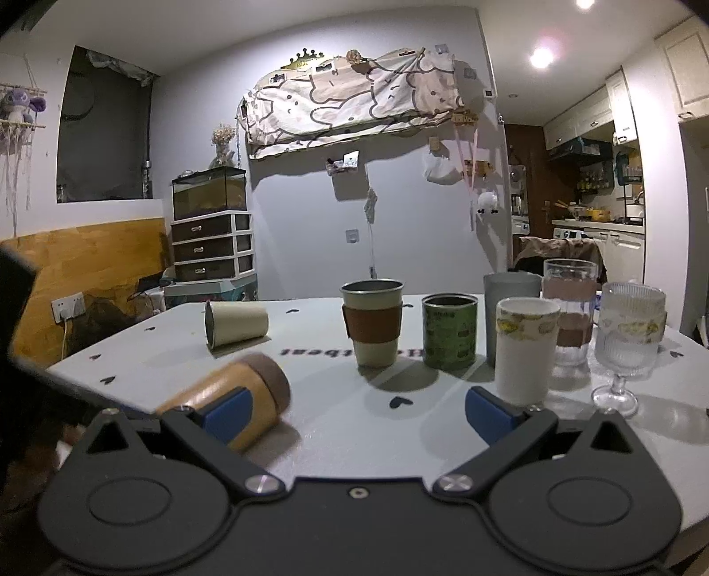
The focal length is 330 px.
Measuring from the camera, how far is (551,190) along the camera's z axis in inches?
115.28

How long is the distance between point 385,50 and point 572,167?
2.765 meters

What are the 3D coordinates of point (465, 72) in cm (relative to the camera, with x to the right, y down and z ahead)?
(43.9, -99.4, 108.7)

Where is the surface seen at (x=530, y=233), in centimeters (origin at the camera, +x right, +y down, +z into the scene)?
(176.8, -78.0, 307.9)

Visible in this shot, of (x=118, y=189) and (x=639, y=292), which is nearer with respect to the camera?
(x=639, y=292)

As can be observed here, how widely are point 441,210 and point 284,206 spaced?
673mm

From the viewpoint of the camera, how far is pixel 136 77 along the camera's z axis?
45.03 inches

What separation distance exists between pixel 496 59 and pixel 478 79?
2.542 feet

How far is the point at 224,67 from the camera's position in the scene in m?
1.236

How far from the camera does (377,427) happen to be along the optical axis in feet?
0.961

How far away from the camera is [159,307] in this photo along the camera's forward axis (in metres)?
1.233

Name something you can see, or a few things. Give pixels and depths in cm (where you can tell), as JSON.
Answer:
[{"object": "stemmed glass", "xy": [627, 341]}, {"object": "green tin", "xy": [450, 330], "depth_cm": 38.3}, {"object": "grey tumbler", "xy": [506, 286], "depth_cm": 35.0}, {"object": "white paper cup", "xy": [525, 350], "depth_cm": 26.9}, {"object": "sleeved steel cup", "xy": [372, 328], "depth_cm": 40.2}]

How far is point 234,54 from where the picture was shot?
1.212 meters

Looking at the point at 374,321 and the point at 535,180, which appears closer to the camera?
the point at 374,321

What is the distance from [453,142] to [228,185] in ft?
3.097

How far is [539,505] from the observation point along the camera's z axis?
0.046m

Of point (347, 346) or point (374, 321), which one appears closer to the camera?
point (374, 321)

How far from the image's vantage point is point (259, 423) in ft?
0.837
